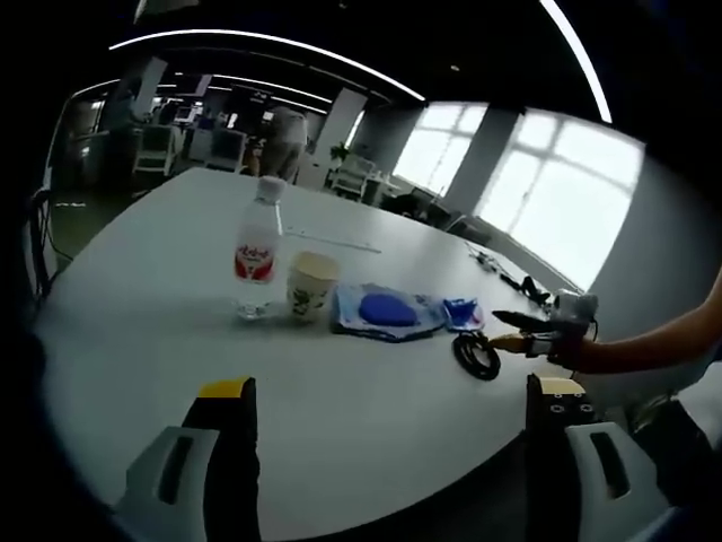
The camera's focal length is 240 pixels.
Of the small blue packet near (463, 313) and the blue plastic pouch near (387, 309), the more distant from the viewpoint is the small blue packet.
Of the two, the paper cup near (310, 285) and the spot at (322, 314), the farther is the spot at (322, 314).
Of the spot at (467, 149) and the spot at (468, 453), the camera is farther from the spot at (467, 149).
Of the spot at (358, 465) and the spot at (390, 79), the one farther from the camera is the spot at (390, 79).
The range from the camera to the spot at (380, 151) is 468.6 cm.
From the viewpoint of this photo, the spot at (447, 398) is 29.5 cm away.
